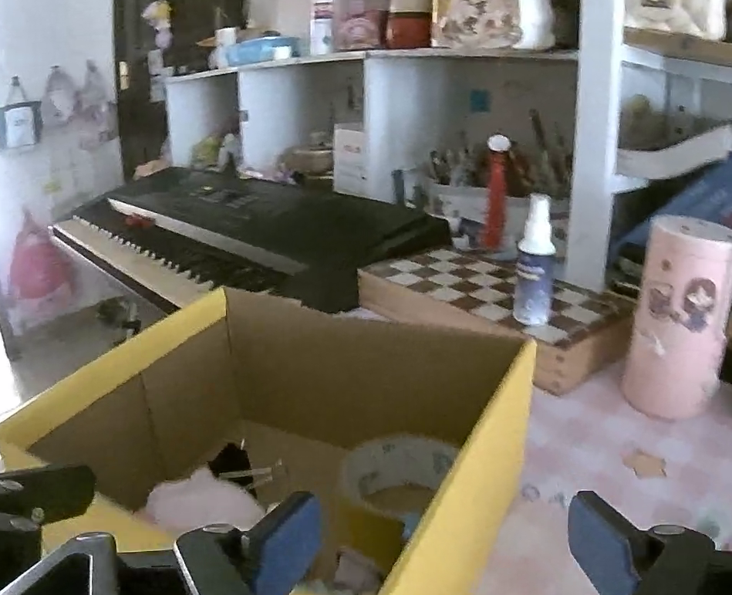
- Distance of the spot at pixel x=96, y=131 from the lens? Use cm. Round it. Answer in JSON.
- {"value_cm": 236}
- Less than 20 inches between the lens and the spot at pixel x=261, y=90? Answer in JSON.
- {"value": false}
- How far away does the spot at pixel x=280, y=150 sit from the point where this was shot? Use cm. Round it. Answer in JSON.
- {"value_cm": 124}
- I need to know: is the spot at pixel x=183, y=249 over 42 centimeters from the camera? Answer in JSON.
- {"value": true}
